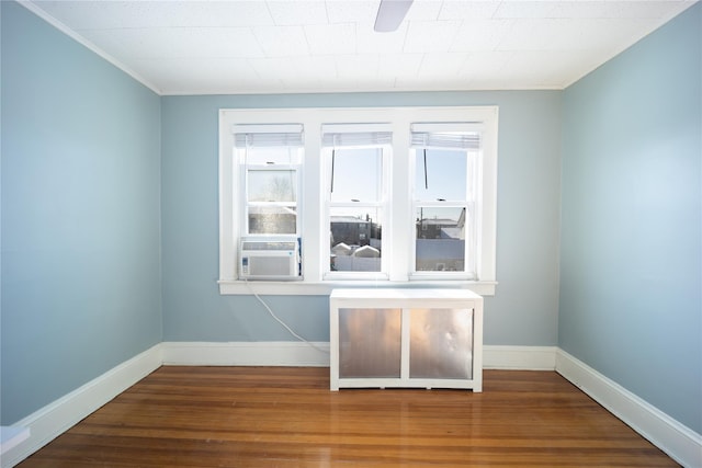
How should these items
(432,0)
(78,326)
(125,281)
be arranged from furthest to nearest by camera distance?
(125,281)
(78,326)
(432,0)

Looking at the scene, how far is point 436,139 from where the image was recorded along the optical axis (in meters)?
2.87

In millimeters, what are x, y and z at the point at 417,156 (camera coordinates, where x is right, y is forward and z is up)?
(650, 2977, 763)

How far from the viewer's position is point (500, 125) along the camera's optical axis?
2824 millimetres

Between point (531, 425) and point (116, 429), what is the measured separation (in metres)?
2.78

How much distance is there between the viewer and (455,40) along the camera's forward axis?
6.80 feet

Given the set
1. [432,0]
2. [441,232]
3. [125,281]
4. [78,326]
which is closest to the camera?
[432,0]

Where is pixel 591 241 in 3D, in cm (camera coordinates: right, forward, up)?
(193, 244, -6)

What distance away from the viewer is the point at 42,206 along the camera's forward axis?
185cm

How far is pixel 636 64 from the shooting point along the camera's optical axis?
6.76 feet

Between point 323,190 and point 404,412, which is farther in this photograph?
point 323,190

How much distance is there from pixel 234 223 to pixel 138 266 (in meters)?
0.87

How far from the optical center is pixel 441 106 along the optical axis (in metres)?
2.83

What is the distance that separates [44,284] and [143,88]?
5.86 feet

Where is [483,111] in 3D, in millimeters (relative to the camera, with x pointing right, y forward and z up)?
(1227, 2820, 1140)

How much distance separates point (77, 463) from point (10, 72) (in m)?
2.23

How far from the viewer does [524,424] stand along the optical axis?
2.07 metres

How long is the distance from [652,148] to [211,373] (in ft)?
12.4

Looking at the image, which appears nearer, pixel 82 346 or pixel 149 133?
pixel 82 346

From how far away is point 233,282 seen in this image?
9.51ft

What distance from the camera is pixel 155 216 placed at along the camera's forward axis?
9.35 feet

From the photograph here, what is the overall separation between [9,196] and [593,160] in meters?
3.91

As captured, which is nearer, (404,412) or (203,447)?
(203,447)
